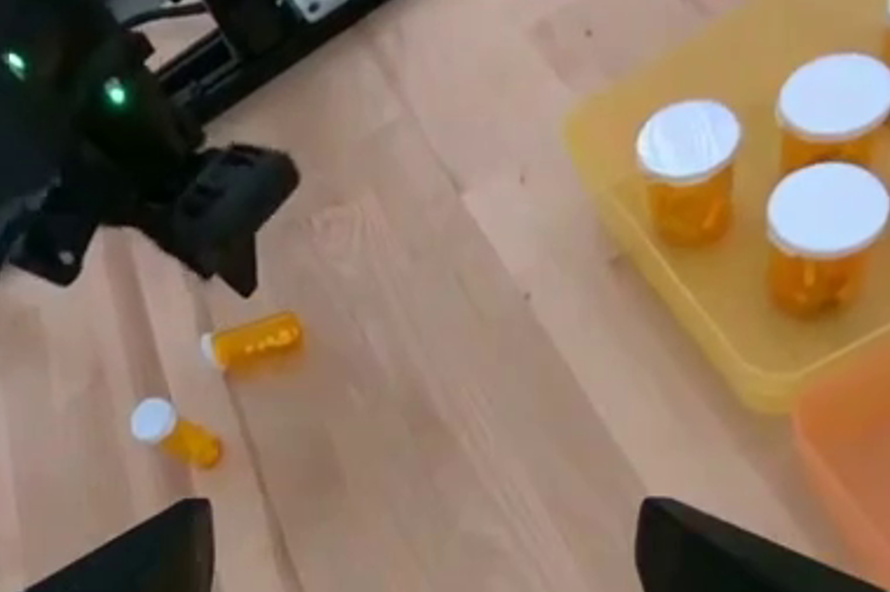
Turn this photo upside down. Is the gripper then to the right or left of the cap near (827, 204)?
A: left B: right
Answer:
B
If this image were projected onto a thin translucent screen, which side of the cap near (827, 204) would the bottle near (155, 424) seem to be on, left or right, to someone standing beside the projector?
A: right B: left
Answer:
B
